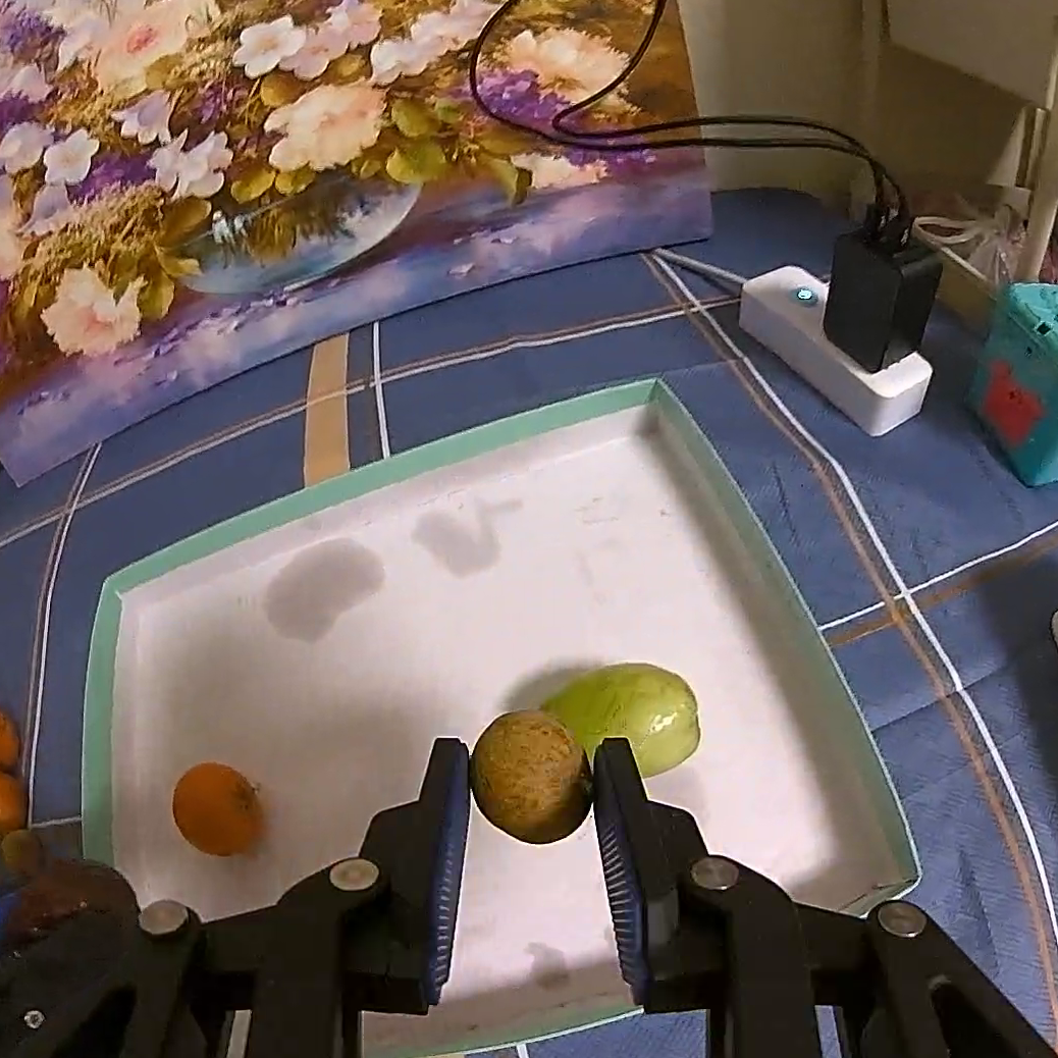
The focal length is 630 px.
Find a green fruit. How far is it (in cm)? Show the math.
Position in the image: (642, 703)
Edge pixels: (591, 671), (680, 762)
Size in pixels = sqrt((680 - 591)^2 + (762 - 671)^2) = 127 px
Actual size ≈ 4.1 cm
Depth = focal length * actual size / size in pixels = 630 * 4.1 / 127 = 20.3 cm
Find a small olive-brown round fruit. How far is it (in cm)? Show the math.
Position in the image: (529, 768)
Edge pixels: (522, 711), (538, 843)
Size in pixels = sqrt((538 - 522)^2 + (843 - 711)^2) = 133 px
Actual size ≈ 2.6 cm
Depth = focal length * actual size / size in pixels = 630 * 2.6 / 133 = 12.3 cm
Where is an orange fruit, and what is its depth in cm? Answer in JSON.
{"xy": [212, 804], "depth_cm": 19.8}
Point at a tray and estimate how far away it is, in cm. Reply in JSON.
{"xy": [433, 588], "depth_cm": 26.5}
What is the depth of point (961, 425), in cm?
27.0
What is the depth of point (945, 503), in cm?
24.8
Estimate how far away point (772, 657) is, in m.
0.224
